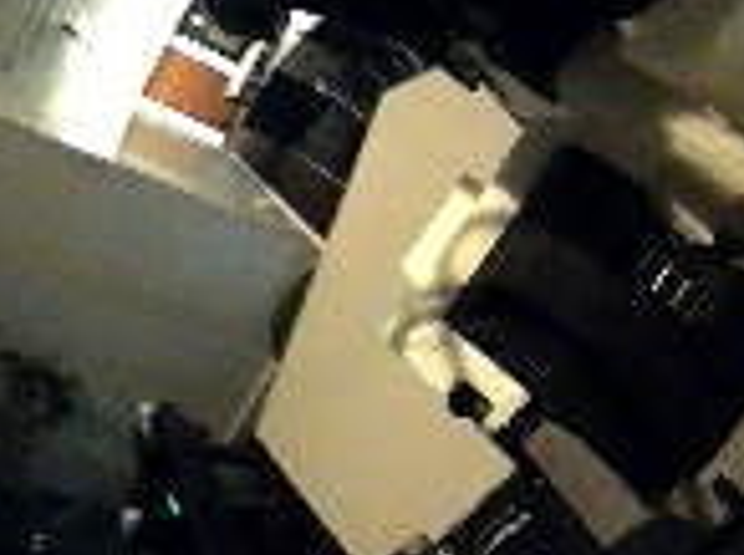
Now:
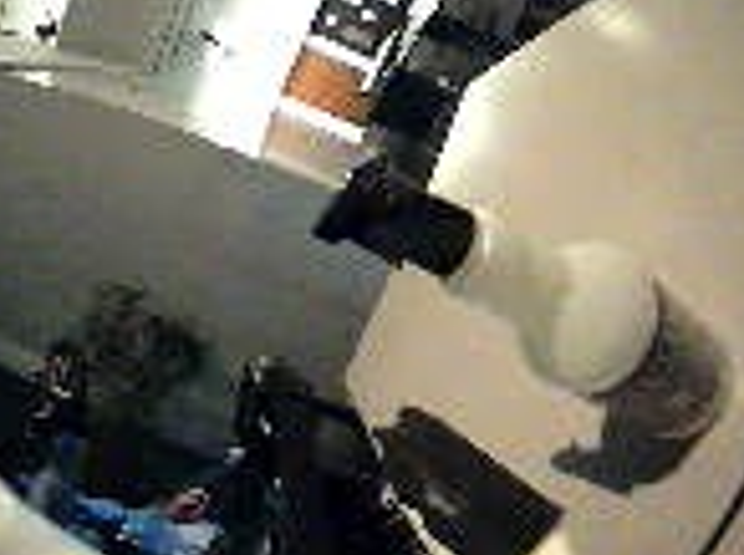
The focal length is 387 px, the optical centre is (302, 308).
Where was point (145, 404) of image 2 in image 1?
[14, 453]
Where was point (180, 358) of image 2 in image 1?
[44, 399]
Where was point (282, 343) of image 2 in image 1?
[149, 378]
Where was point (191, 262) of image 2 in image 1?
[49, 287]
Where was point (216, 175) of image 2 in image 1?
[79, 187]
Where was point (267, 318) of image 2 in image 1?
[130, 350]
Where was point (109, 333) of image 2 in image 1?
out of view
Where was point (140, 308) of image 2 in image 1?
out of view
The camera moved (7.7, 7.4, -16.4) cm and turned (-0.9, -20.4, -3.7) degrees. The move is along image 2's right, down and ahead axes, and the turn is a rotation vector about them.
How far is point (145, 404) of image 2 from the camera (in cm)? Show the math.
Match in image 1: (14, 453)
Lens distortion: too large to triangulate
Estimated depth: about 230.6 cm
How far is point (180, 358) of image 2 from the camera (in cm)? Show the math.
Match in image 1: (44, 399)
Lens distortion: too large to triangulate
Estimated depth: about 227.4 cm
